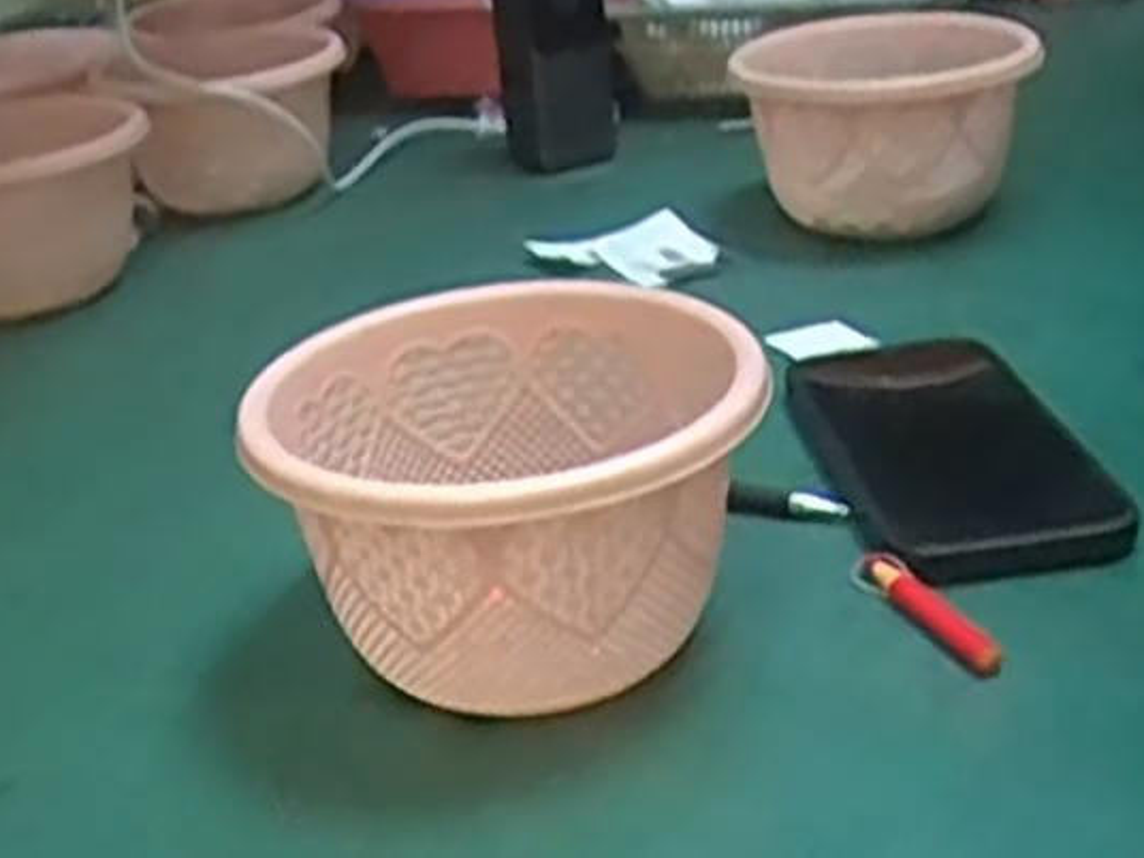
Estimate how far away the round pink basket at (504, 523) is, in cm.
46.4
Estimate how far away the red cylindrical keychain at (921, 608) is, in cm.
46.4
